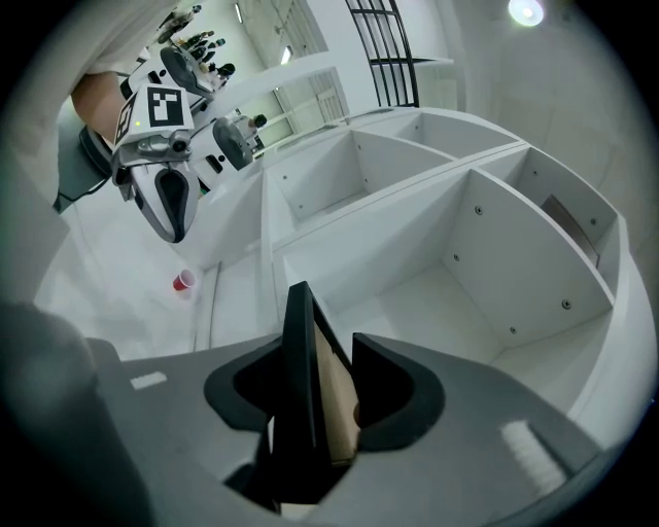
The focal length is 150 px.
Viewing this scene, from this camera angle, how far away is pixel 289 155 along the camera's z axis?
44.3 cm

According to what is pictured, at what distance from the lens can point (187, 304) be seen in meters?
0.473

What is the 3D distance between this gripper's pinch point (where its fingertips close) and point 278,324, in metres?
0.050

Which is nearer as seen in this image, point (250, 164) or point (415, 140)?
point (415, 140)

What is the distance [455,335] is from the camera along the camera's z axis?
248mm

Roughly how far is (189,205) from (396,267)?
349 mm

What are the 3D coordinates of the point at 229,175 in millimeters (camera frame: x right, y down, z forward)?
(-773, -690, 1028)

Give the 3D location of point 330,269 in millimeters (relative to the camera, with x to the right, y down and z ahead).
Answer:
(5, 10, 223)

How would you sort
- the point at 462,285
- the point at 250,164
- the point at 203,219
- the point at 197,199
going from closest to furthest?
the point at 197,199 → the point at 462,285 → the point at 203,219 → the point at 250,164

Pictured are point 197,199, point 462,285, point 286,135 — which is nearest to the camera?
point 197,199

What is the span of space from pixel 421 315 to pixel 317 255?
0.269m

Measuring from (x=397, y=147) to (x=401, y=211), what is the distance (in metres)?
0.227

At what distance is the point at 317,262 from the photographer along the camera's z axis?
205mm

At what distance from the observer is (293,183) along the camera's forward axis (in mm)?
510

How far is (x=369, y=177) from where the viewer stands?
51.0cm

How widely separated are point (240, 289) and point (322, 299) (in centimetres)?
39.8

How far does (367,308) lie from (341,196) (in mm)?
456

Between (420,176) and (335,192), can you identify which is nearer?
(420,176)

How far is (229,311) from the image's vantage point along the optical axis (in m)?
0.480

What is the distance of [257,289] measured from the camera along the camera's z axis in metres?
0.500

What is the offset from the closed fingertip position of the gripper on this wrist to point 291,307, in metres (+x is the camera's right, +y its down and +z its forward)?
(-0.019, -0.020, 0.005)

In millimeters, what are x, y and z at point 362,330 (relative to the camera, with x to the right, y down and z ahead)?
(80, 150, 319)

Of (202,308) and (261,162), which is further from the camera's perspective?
(261,162)

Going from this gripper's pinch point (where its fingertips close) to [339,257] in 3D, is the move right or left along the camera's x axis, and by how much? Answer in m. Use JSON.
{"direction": "right", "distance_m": 0.025}

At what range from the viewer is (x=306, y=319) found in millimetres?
102

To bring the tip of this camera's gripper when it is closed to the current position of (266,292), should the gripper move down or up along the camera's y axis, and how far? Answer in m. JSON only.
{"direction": "up", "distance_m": 0.021}

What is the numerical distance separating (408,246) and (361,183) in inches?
17.59
